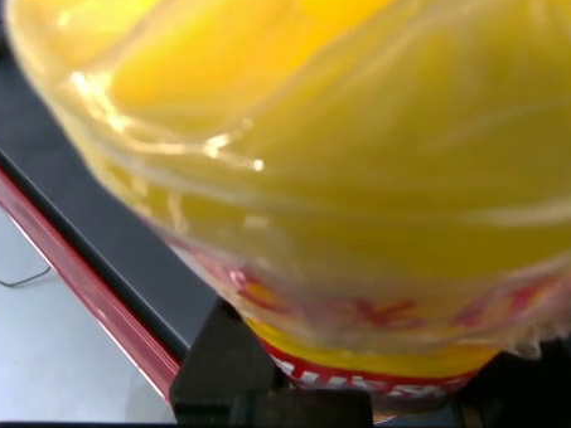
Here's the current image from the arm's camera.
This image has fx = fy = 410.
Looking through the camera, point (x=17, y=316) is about 132.6 centimeters away.
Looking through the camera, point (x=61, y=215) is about 33.6 centimeters away.
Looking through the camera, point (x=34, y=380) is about 120.9 centimeters away.
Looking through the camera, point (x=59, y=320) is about 129.1 centimeters away.
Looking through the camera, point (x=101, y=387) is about 115.7 centimeters away.
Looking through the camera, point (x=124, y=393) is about 113.5 centimeters away.
